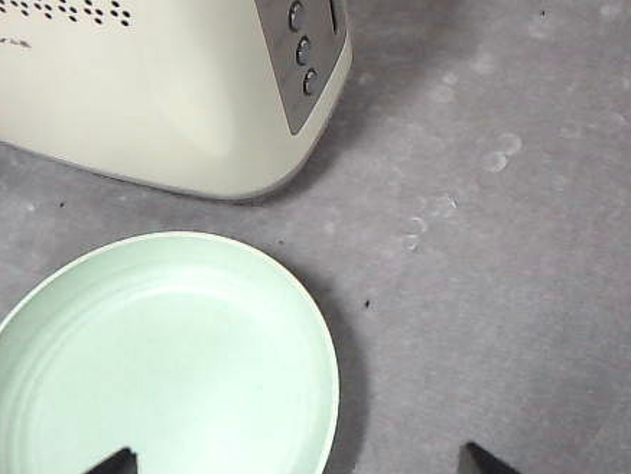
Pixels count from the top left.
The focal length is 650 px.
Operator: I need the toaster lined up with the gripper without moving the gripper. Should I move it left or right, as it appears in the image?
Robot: right
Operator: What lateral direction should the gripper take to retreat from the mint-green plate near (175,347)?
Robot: right
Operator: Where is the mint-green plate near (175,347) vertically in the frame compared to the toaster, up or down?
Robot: down
